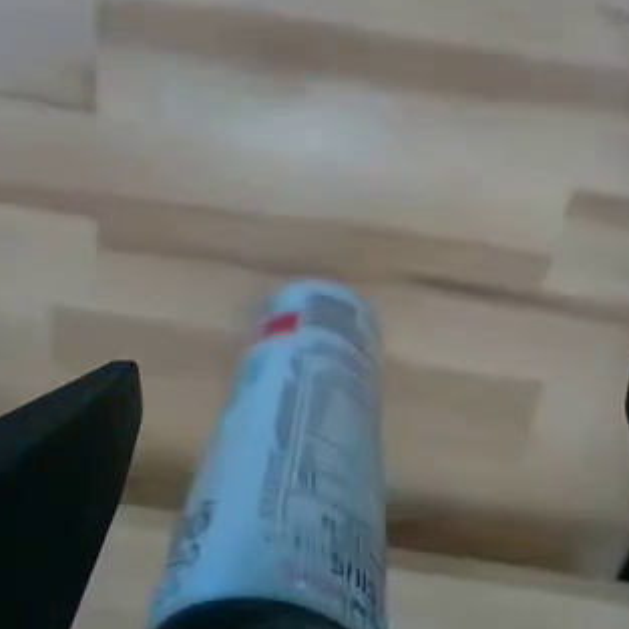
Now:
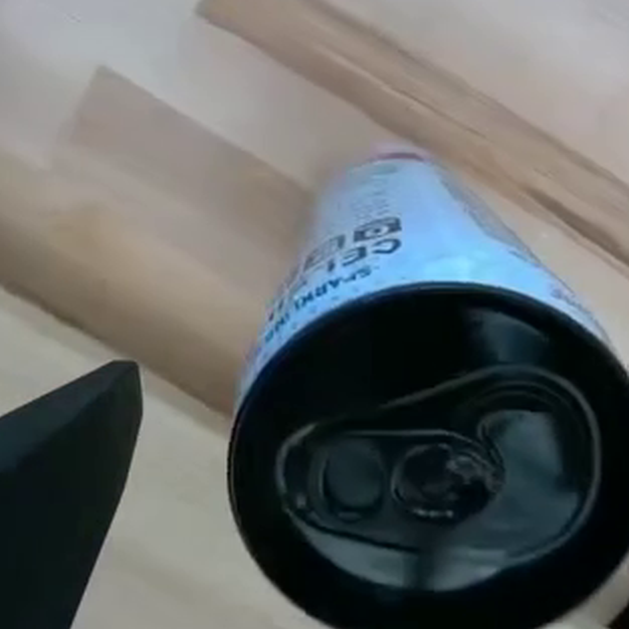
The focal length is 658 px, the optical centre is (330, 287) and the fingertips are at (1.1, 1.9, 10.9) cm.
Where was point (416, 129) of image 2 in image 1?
[301, 266]
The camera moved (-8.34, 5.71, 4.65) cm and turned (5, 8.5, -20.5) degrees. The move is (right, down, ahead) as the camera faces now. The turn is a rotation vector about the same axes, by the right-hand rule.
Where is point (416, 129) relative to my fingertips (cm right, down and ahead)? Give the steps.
In image 1: (301, 266)
Lens distortion: small
With the camera's turn undone = (301, 266) rotated by (-5, -8.5, 20.5) degrees = (203, 296)
Disparity in x = 203 − 416 = -213 px
Pixels from centre = 203 − 330 = -127 px
Depth = (focal length × move right − pixels from centre × move ahead) ÷ disparity = (658 × (-8.34) − (-127) × 4.65) ÷ (-213) = (-5487.72 − (-590.55)) ÷ (-213) = -4897.17 ÷ (-213) = 23.0 cm
Right of the camera = (x − centre x) × depth ÷ focal length = (416 − 330) × 23.0 ÷ 658 = 3.0 cm
Down from the camera = (y − centre y) × depth ÷ focal length = (129 − 287) × 23.0 ÷ 658 = -5.5 cm
From the fingertips = (right, down, depth) − fingertips = (3.0, -5.5, 23.0) − (1.1, 1.9, 10.9) = (1.9, -7.4, 12.1) cm
Would closing now pinch that exact spot? no
